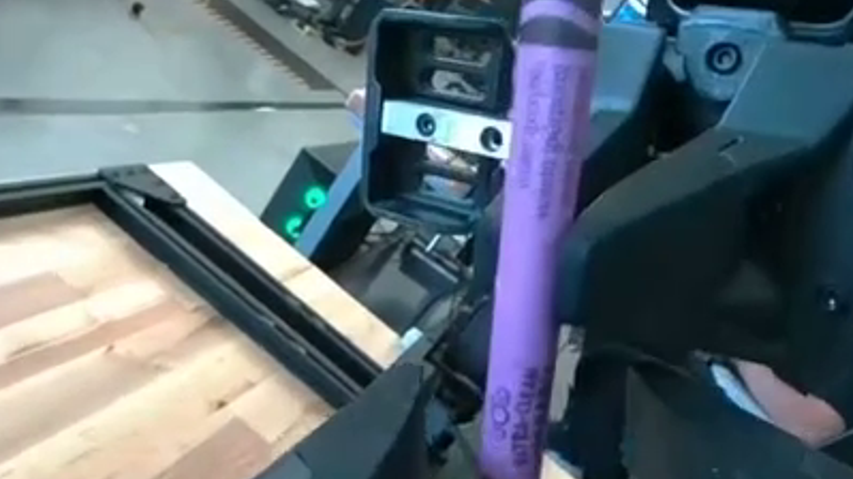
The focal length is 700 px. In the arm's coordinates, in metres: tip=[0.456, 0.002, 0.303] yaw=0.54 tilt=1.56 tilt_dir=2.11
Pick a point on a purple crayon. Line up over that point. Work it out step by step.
Purple crayon: at (529, 208)
Going straight down, the gripper lands at: (534, 397)
Offset right in the image ~ -0.023 m
Offset up in the image ~ -0.014 m (measured in the arm's xy plane; from this camera angle, the point appears above the landing spot)
Image right, in the arm's axes = (cos(yaw), sin(yaw)) = (cos(0.54), sin(0.54)) = (0.858, 0.514)
Image up, in the arm's axes = (-sin(yaw), cos(yaw)) = (-0.514, 0.858)
Move = offset right * image right + offset up * image up = -0.023 * (0.858, 0.514) + (-0.014) * (-0.514, 0.858) = (-0.013, -0.024) m
New position = tip + move = (0.456, 0.002) + (-0.013, -0.024) = (0.443, -0.022) m
Length of the move = sqrt((-0.013)**2 + (-0.024)**2) = 0.027 m
Lined up before the move (within 0.02 m)? 0.027 >= 0.02, so no
